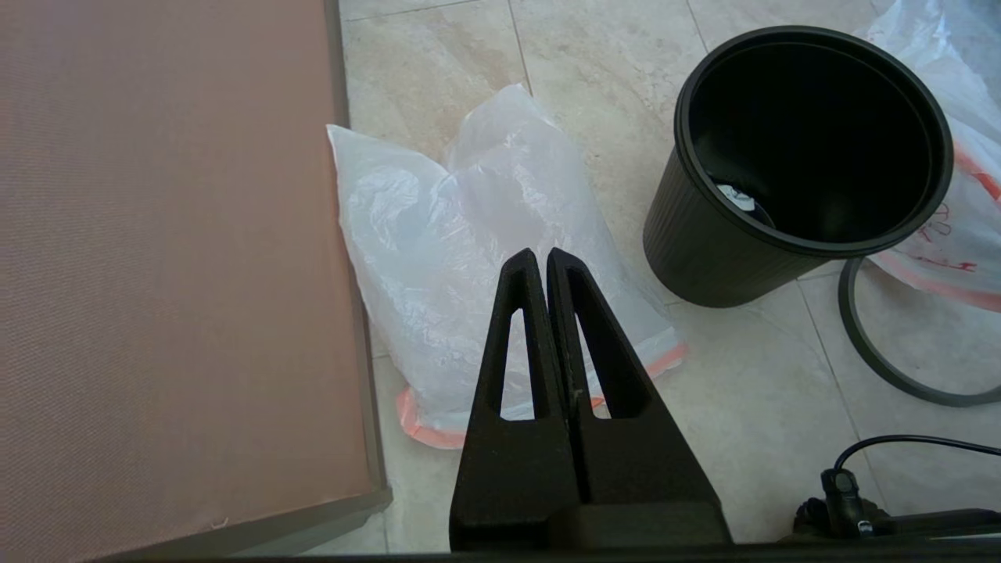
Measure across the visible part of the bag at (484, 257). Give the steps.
True span ≈ 31.2 cm
Edges: (362, 296), (604, 221)
Span in the image = √((604 − 362)² + (296 − 221)²) = 253 px
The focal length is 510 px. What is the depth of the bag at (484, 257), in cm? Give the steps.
Distance from the camera = focal length × true span ÷ span in the image = 510 × 31.2 ÷ 253 = 62.9 cm
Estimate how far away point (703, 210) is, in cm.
48.3
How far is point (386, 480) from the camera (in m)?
0.651
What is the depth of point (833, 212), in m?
0.614
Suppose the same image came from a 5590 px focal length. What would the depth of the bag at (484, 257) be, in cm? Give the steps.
Distance from the camera = focal length × true span ÷ span in the image = 5590 × 31.2 ÷ 253 = 689.4 cm
